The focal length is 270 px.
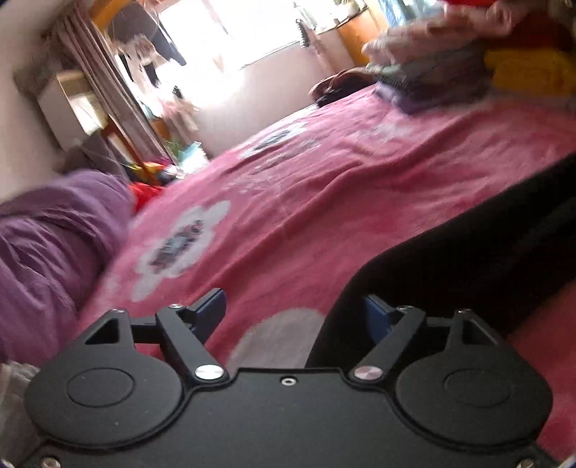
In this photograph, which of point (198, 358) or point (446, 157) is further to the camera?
point (446, 157)

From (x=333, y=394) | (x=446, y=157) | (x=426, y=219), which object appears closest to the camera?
(x=333, y=394)

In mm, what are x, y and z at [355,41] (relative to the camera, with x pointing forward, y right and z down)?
(2403, 756, -2198)

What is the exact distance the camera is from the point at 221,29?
2.456m

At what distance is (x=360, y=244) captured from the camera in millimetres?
247

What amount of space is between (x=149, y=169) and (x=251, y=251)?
1252mm

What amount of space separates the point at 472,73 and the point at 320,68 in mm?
3055

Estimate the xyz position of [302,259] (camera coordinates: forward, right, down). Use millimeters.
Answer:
(269, 13, 25)

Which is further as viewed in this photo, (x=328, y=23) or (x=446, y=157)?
(x=328, y=23)

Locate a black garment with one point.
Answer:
(450, 259)

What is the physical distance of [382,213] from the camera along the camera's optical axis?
0.265 meters

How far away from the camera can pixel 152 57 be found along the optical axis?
1956 mm

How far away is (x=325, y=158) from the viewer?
442 mm

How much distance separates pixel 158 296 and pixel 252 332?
19.9cm

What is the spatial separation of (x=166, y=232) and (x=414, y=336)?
0.584 meters

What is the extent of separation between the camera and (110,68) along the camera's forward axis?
59.48 inches

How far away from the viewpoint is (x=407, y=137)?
14.60 inches

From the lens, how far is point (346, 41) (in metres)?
2.584
